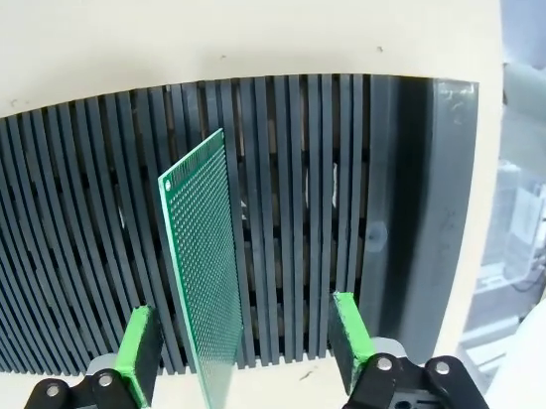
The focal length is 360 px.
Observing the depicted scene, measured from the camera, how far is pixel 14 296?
0.18 m

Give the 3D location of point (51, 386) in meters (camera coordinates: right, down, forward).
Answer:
(-0.065, 0.053, 0.082)

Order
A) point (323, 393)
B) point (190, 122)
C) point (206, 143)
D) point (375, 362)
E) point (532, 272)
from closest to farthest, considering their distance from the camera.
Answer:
point (375, 362) < point (206, 143) < point (190, 122) < point (323, 393) < point (532, 272)

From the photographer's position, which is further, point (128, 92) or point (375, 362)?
point (128, 92)

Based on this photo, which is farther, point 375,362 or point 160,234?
point 160,234

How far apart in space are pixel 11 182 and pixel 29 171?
14mm

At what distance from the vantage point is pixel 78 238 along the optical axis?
173 millimetres

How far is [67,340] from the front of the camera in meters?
0.19

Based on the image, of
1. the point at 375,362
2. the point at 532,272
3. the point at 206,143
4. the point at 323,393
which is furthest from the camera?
the point at 532,272

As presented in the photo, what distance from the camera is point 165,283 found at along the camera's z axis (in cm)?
19.3

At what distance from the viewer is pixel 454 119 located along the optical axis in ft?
0.50

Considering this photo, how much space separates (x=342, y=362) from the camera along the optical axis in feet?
0.38

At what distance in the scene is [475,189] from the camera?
22.5cm

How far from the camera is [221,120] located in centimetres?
16.7

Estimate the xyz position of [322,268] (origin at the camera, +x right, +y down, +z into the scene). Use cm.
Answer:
(2.8, 3.6, 19.8)

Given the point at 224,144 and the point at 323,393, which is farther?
the point at 323,393

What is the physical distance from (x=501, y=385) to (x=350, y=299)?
1.221 ft

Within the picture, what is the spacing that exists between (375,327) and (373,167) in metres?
0.10

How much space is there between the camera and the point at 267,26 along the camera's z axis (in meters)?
0.17

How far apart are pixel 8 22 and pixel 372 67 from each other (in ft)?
0.68

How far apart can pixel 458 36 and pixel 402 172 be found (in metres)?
0.10

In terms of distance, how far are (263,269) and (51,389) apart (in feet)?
0.43

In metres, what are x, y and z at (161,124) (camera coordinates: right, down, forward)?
(-0.052, -0.038, 0.161)
